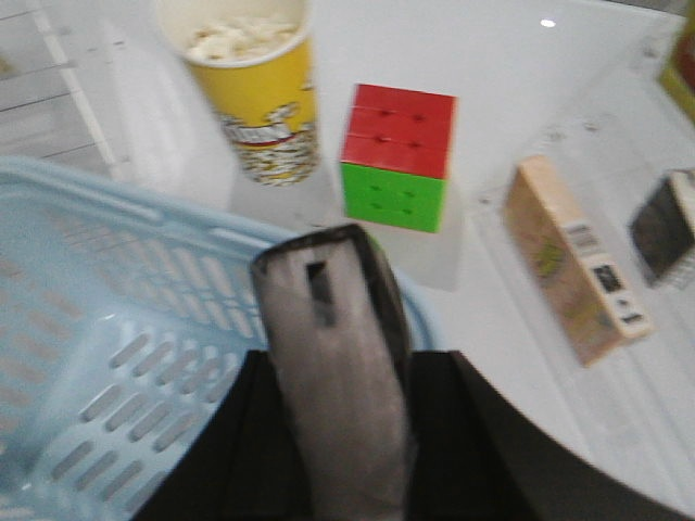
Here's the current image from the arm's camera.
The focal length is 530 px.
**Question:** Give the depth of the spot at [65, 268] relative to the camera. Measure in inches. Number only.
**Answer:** 15.8

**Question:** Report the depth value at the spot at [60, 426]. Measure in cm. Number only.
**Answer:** 42.2

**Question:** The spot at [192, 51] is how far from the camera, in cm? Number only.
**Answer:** 38.4

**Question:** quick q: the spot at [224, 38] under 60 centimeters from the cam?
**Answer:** yes

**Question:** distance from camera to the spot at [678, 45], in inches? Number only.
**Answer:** 14.0

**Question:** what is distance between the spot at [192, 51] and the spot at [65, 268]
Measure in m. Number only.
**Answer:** 0.186

